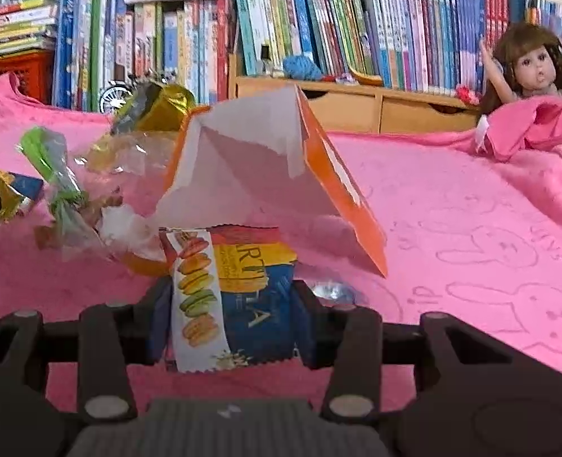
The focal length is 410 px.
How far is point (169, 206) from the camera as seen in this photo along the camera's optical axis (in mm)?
239

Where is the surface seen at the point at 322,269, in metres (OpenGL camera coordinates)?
(0.027, -0.027, -0.273)

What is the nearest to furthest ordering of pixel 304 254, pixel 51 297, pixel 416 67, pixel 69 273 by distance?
1. pixel 51 297
2. pixel 69 273
3. pixel 304 254
4. pixel 416 67

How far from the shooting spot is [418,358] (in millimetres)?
87

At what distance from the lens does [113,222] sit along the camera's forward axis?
263 mm

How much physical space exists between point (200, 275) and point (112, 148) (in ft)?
0.755

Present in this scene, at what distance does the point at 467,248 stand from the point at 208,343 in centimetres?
25.5

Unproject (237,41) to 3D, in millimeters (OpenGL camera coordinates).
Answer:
(-71, 323, -679)

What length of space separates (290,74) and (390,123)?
18.9cm

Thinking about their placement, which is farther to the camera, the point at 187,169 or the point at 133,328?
the point at 187,169

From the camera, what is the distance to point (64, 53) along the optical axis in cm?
66.9

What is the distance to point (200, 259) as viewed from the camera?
142mm

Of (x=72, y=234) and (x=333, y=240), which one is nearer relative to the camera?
(x=72, y=234)

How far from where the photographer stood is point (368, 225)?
0.868ft

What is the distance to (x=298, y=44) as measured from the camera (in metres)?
0.695

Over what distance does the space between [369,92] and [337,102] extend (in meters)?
0.057

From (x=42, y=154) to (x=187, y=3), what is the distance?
0.515 metres

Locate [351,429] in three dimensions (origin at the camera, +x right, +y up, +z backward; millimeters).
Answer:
(11, -29, -55)

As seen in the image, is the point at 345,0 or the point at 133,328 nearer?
the point at 133,328

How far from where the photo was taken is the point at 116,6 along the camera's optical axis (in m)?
0.654

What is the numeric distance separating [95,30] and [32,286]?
63.4 centimetres

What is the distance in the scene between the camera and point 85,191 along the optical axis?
278 mm

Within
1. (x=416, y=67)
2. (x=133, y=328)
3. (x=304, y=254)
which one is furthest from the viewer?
(x=416, y=67)
